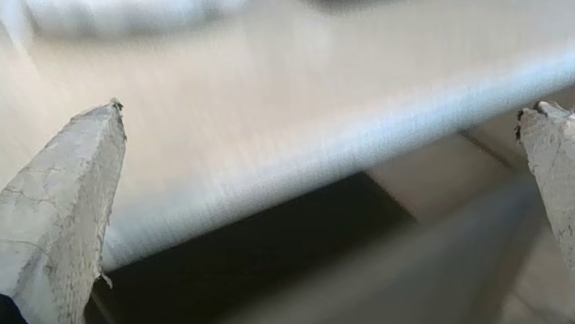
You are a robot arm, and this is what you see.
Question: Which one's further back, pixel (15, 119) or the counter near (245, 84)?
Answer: the counter near (245, 84)

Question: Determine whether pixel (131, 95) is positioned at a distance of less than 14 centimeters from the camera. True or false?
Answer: false

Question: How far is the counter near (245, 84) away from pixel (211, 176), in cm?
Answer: approx. 9.0 centimeters

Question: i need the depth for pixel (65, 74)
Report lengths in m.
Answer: approx. 0.335 meters

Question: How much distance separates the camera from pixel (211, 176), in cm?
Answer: approx. 27.6 centimeters

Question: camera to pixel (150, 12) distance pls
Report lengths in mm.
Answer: approx. 390 millimeters

